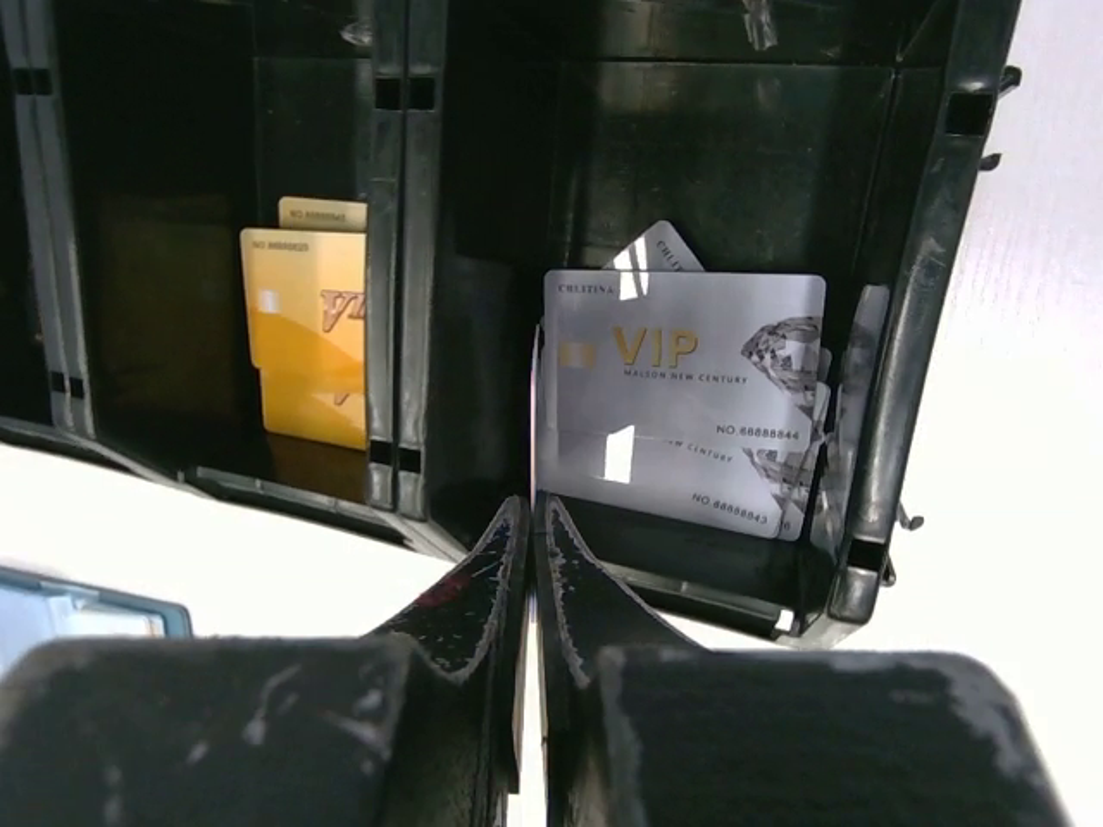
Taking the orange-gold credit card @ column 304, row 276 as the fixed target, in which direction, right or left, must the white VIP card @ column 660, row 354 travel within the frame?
left
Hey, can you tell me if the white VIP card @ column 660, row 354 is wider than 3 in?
no
